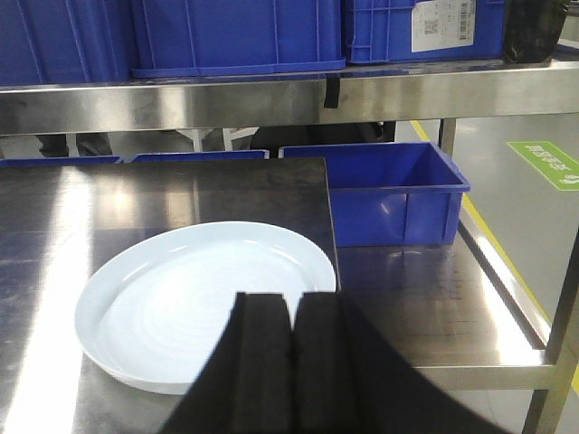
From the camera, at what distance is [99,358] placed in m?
0.286

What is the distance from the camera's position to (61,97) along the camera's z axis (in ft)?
1.791

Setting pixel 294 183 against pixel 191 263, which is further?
pixel 294 183

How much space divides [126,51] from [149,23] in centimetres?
7.3

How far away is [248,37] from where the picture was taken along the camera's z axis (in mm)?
701

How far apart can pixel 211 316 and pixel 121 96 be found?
336 mm

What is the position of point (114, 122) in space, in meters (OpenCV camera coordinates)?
(-0.210, -0.097, 0.543)

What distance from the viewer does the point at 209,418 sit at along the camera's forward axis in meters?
0.074

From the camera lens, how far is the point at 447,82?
0.522m

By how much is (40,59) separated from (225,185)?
0.329 m

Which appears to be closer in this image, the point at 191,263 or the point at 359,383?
the point at 359,383

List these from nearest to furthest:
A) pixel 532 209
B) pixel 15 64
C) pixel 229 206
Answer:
pixel 229 206 → pixel 15 64 → pixel 532 209

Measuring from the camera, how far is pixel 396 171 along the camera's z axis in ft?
3.693

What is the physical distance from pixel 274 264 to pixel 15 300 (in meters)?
0.211

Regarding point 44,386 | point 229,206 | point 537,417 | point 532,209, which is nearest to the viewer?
point 44,386

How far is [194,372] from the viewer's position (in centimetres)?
28.6

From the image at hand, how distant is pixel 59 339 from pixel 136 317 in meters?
0.053

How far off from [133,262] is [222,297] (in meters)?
0.079

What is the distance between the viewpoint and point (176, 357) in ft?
0.992

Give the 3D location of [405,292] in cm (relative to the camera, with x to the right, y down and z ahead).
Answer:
(23.9, 18.4, 92.1)

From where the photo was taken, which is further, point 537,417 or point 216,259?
point 537,417

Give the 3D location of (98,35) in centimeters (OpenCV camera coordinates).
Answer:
(-24.1, -21.2, 57.1)

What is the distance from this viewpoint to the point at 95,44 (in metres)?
0.582
